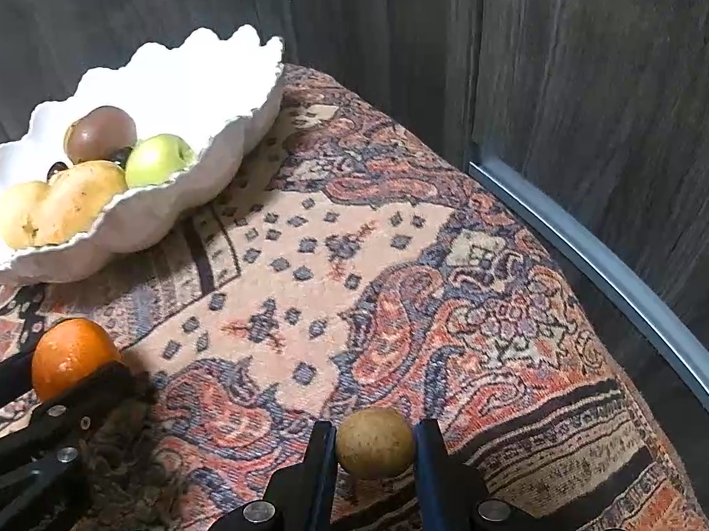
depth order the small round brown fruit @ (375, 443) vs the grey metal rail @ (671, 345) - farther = the grey metal rail
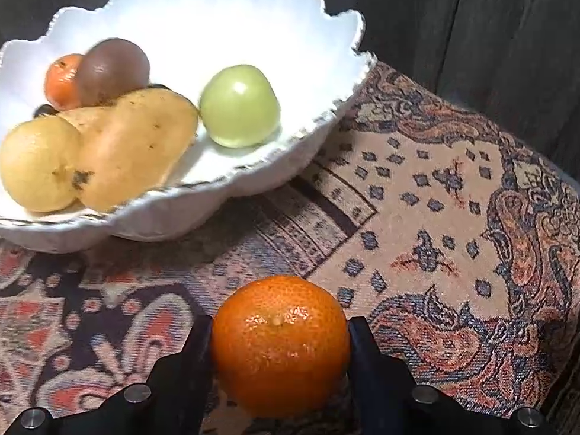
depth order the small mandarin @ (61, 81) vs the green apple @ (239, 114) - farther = the small mandarin
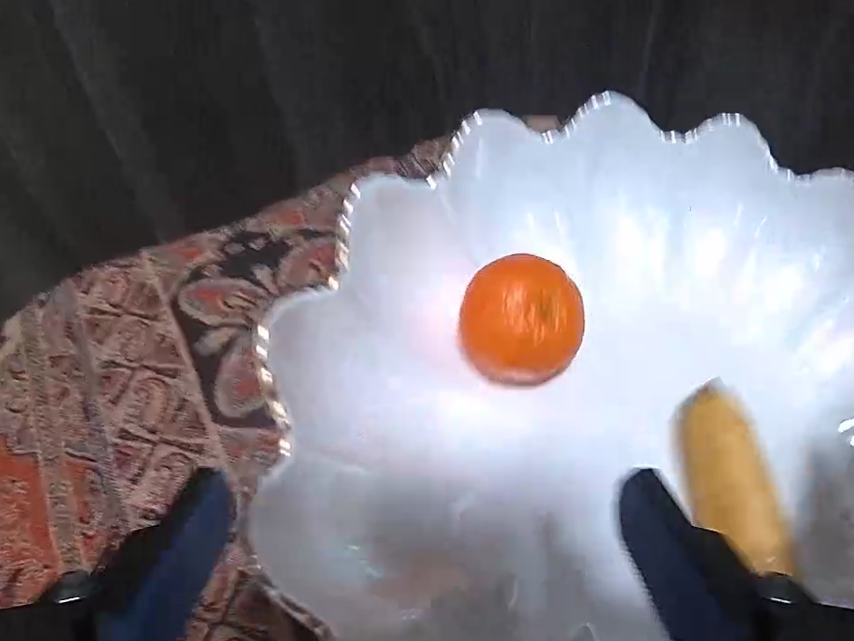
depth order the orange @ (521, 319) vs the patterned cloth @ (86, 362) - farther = the patterned cloth
